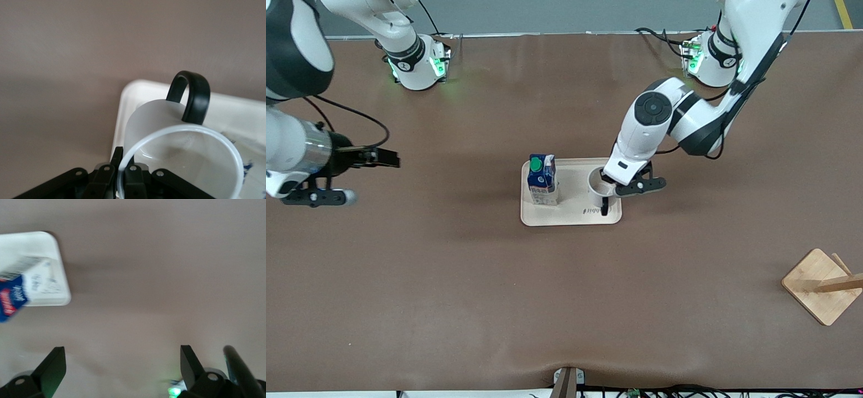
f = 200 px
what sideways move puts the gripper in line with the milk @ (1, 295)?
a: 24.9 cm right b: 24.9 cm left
b
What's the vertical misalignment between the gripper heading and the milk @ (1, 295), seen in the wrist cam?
0.2 cm up
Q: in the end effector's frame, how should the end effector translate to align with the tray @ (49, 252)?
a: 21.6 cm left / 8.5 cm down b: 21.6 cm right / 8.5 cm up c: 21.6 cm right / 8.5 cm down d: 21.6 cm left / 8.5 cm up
d
